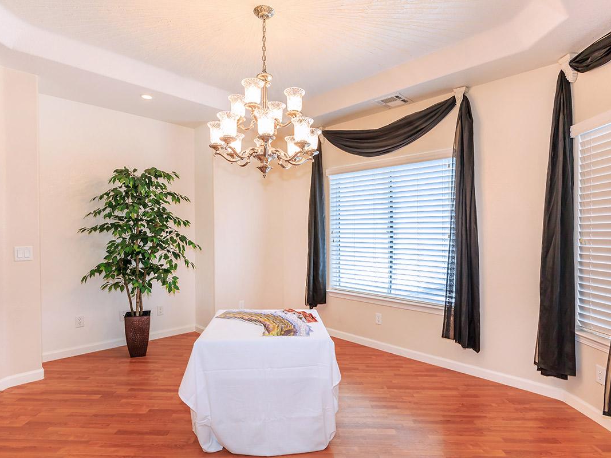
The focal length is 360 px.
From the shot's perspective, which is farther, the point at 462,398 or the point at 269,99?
the point at 269,99

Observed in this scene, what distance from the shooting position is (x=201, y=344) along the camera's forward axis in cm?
205

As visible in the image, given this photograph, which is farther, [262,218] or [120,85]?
[262,218]

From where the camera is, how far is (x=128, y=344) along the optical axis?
12.1ft

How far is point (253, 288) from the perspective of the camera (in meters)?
4.87

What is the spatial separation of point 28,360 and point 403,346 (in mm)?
3559

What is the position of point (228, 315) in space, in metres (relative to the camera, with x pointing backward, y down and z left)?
(-2.64, 0.64, 0.58)

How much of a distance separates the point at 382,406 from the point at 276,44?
119 inches

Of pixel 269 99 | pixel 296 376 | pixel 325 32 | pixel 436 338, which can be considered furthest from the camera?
pixel 269 99

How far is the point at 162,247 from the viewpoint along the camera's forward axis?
3.83 metres

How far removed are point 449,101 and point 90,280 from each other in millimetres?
4154

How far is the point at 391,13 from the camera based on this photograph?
258 centimetres

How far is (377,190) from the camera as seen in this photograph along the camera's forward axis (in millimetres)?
4147

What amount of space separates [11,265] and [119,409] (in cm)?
154

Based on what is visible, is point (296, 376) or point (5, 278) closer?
point (296, 376)

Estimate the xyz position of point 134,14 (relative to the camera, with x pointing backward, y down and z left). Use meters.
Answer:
(-2.51, -1.53, 1.22)

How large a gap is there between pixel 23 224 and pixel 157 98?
1702 millimetres

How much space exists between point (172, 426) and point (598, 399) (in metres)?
2.96

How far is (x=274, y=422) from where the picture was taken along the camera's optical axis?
2.09 m

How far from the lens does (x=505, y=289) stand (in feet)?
10.5

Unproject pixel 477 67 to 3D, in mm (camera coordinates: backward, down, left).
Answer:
(-2995, -1334, -1415)

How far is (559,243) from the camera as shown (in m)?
2.76

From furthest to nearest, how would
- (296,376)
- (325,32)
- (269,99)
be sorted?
(269,99)
(325,32)
(296,376)
